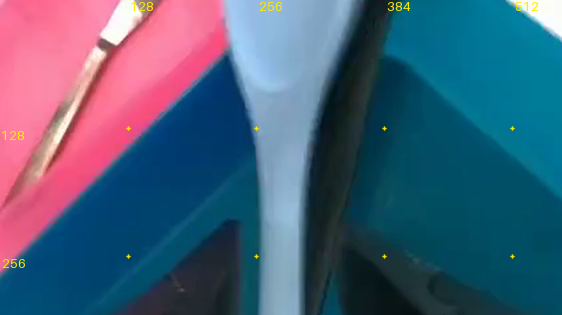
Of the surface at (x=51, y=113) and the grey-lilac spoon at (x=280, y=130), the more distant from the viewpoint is the surface at (x=51, y=113).
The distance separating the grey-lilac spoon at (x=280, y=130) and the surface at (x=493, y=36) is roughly 0.08m.
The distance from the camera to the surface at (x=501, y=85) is 0.15m.
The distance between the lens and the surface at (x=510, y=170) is 0.17m.
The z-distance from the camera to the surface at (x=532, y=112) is 0.15m.
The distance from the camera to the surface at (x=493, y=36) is 0.14m.
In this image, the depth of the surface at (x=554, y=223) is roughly 0.16m.
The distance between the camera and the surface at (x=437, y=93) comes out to 0.18m.
